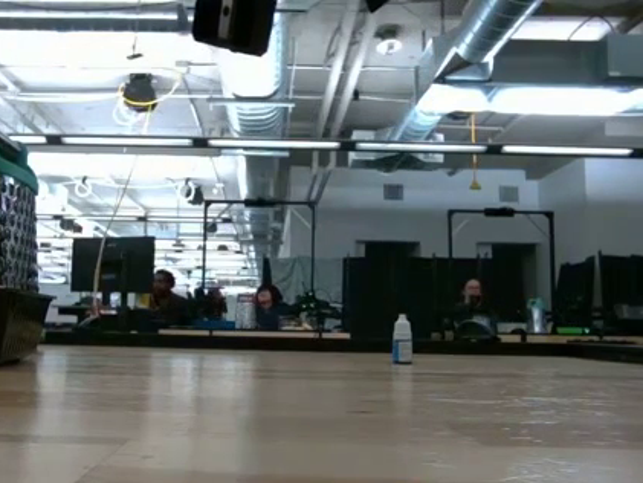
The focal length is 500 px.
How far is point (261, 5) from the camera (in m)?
0.277
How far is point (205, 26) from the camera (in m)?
0.321
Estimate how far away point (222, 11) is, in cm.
30.0
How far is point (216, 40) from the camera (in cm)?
30.0
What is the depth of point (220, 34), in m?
0.304
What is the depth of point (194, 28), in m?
0.316
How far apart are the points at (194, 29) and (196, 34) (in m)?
0.003
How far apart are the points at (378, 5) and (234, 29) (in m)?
0.126
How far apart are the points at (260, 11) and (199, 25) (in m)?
0.057
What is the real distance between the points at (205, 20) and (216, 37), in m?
0.029
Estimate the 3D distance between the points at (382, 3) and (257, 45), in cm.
13.3
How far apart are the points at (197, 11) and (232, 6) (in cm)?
2.9
